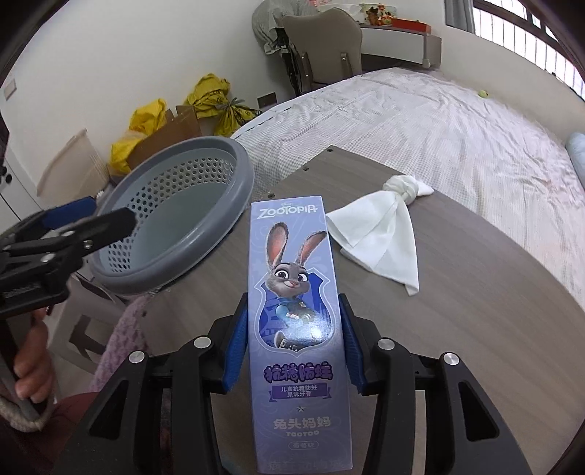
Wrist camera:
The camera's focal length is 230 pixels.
How much distance separates the camera from the point at (178, 158)? Reply in plain English.
The depth is 13 inches.
Tell me if the point at (213, 224) is beyond 19 inches from the camera.
no
Give the depth of the point at (357, 223) relative to the camera. Reply in plain English.
Looks like 7 inches.
